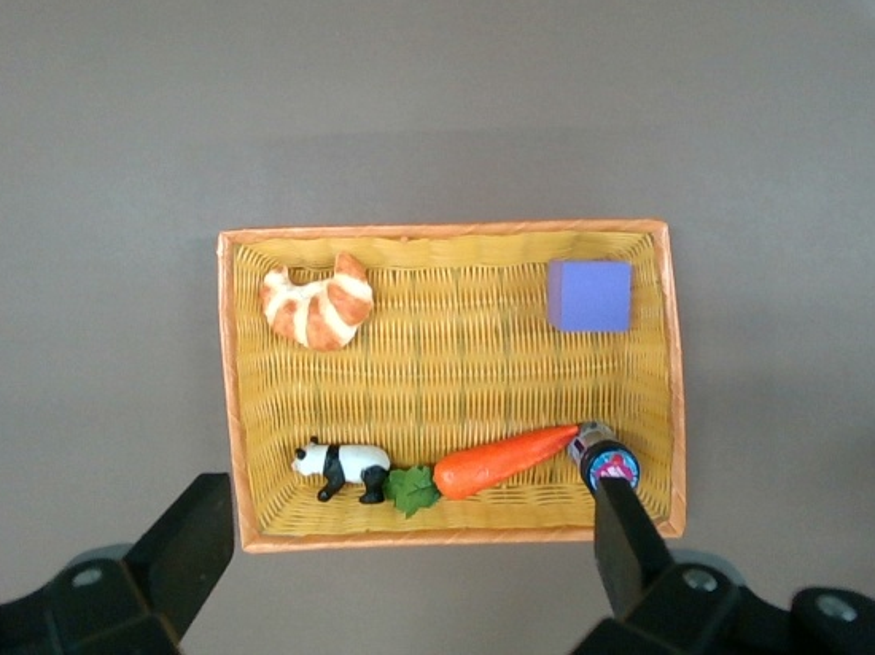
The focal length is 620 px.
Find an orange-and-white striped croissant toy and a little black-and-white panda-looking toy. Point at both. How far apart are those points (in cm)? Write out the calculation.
Orange-and-white striped croissant toy: at (317, 313), depth ≈ 54.5 cm
Little black-and-white panda-looking toy: at (363, 465), depth ≈ 56.6 cm
Offset in the image plane ≈ 14.5 cm
Depth offset = 56.6 - 54.5 = 2.1 cm
Distance = sqrt(offset in the image plane^2 + depth offset^2) = sqrt(14.5^2 + 2.1^2) = 14.7 cm
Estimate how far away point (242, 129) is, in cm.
59.5
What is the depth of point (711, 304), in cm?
60.5
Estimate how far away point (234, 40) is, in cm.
59.4
